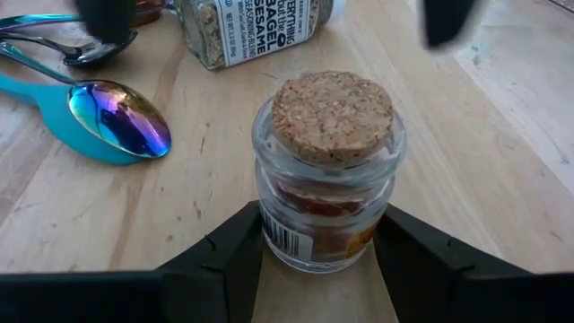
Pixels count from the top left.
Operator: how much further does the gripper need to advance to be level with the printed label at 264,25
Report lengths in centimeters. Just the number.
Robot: 9.6
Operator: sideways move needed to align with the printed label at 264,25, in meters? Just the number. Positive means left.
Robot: +0.025
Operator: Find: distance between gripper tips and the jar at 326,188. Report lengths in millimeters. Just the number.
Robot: 40
